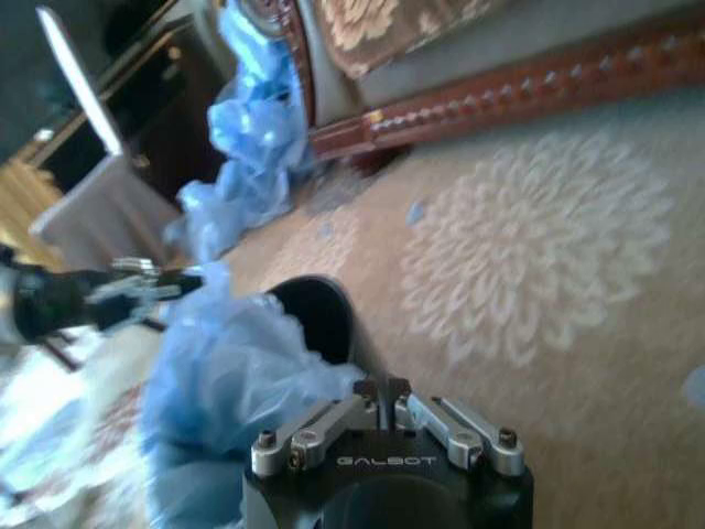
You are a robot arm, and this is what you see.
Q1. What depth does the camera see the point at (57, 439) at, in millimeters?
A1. It's roughly 1205 mm from the lens.

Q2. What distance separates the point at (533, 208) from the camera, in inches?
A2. About 25.8 in from the camera.

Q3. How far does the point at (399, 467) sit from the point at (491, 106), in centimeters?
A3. Close to 71.2 cm.

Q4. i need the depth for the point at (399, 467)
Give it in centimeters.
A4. About 11.9 cm.

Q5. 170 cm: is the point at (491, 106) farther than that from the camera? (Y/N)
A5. N

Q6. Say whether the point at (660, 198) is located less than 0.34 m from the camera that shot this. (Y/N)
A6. N

